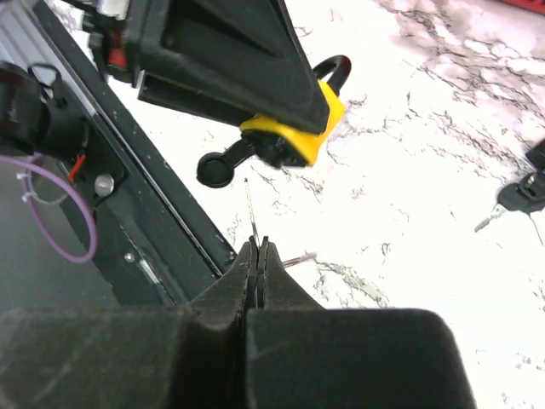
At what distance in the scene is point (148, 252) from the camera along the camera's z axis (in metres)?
0.406

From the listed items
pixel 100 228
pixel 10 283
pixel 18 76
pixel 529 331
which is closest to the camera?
pixel 529 331

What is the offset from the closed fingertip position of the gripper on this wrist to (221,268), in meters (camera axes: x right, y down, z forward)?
(-0.054, 0.052, 0.232)

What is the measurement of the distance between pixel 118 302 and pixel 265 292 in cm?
38.5

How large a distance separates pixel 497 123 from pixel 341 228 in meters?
0.174

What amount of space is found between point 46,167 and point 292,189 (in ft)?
1.203

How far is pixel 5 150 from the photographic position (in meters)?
0.353

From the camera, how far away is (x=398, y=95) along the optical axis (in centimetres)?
33.5

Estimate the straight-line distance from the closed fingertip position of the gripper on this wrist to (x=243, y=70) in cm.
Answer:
7.5

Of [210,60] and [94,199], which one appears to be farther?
[94,199]

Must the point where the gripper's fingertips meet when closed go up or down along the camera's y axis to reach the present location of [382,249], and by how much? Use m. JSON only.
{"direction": "down", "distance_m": 0.022}

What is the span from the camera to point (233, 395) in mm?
64

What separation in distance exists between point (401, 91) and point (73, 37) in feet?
1.544

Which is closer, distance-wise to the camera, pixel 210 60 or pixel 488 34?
pixel 210 60

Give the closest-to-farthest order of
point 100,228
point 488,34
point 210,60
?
point 210,60 → point 488,34 → point 100,228

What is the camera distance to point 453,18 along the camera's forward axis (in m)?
0.325

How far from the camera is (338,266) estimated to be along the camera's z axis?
1.103 feet

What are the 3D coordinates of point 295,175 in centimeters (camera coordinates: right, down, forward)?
(2.3, -3.2, 35.9)

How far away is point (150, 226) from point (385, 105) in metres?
0.303

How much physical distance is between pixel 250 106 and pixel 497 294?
0.286m

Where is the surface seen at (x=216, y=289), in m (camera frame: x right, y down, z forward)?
(-0.016, 0.023, 0.093)

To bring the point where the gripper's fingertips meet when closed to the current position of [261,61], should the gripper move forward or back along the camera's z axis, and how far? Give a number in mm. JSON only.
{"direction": "back", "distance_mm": 18}

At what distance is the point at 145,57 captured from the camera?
0.105 metres

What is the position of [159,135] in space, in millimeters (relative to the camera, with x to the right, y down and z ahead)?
(-145, -90, 420)

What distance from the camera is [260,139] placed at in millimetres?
163

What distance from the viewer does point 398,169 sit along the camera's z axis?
1.075ft

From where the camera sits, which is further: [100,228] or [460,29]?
[100,228]
